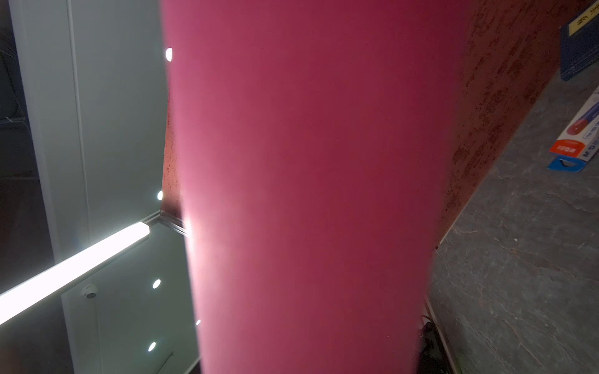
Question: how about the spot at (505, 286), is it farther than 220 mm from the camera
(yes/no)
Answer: Yes

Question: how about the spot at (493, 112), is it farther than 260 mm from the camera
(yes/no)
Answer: Yes

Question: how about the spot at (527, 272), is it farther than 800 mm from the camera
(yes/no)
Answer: No

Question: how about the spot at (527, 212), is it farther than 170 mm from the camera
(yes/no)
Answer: Yes

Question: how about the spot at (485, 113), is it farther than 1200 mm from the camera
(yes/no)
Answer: No

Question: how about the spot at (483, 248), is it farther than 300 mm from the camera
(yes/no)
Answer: Yes

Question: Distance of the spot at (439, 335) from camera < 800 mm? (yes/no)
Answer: Yes

